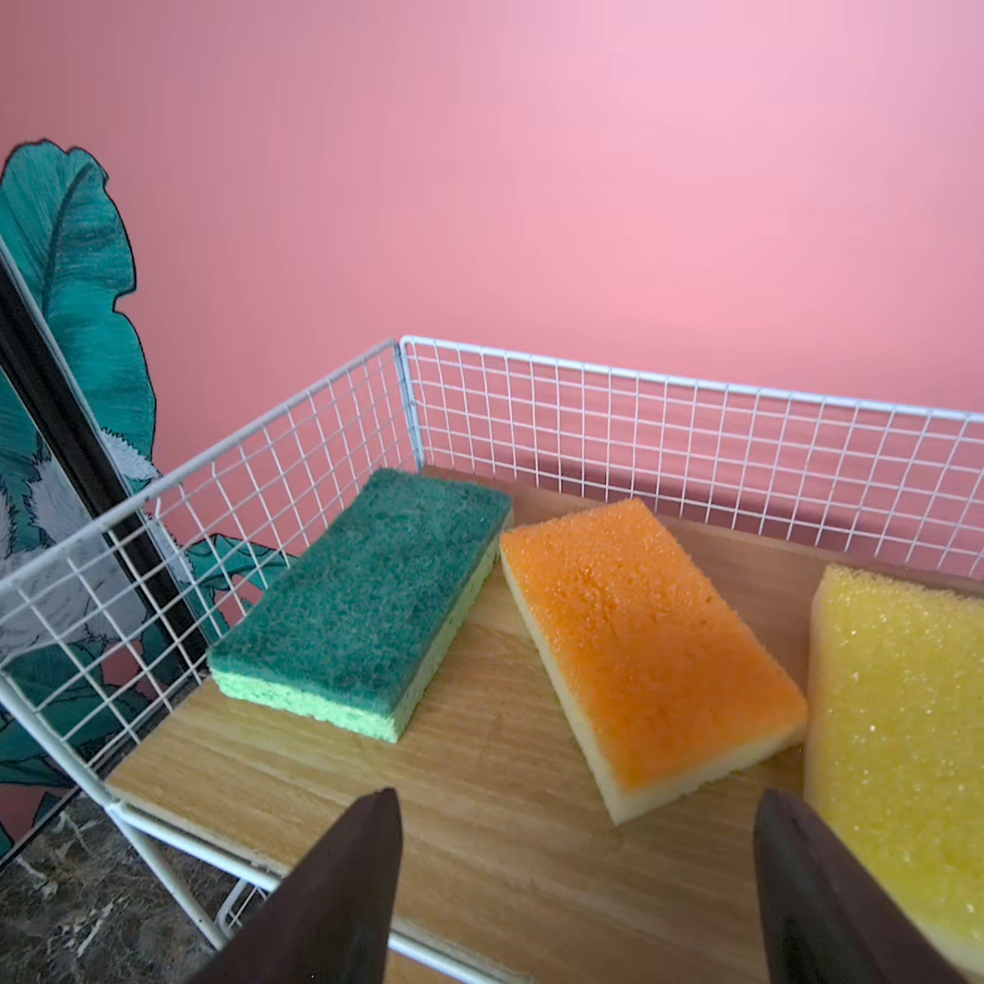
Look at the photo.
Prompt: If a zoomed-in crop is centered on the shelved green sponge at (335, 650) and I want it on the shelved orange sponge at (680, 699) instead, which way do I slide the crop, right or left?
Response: right

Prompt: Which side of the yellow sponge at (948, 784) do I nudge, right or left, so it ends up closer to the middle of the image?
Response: right

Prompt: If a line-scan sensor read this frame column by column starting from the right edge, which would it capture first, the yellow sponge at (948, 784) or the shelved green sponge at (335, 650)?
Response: the yellow sponge

